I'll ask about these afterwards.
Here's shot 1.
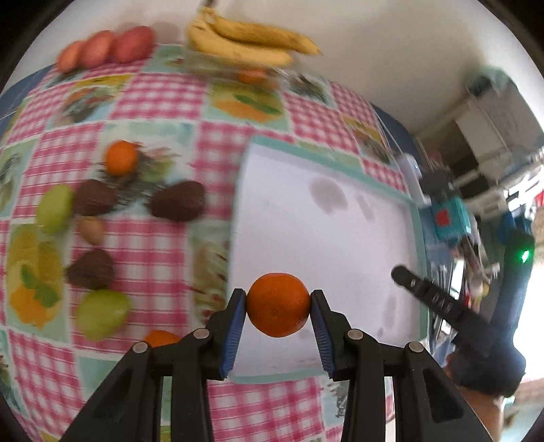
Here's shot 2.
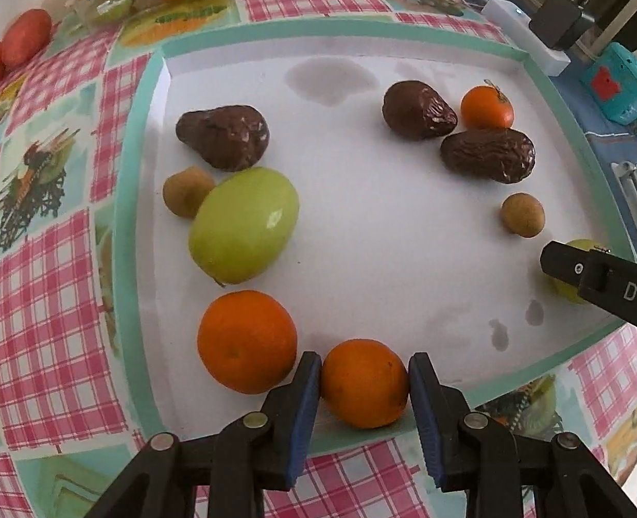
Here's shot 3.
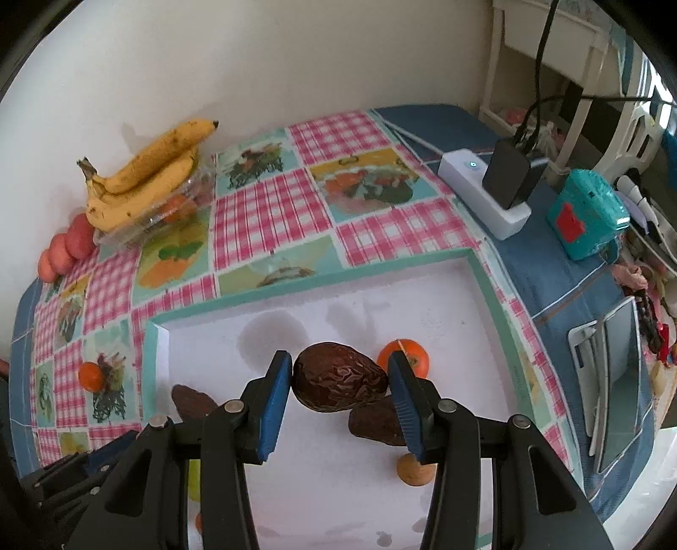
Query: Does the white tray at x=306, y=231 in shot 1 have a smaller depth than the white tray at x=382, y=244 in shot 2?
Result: no
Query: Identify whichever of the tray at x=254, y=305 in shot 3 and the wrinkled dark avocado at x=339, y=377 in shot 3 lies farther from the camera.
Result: the tray
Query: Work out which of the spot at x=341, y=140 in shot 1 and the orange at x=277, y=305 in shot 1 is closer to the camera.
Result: the orange at x=277, y=305 in shot 1
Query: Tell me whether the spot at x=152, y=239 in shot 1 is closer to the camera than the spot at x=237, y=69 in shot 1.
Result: yes
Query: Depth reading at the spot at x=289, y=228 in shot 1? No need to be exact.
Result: 214 millimeters
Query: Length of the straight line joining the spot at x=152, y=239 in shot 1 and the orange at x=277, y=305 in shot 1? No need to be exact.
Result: 128 millimeters
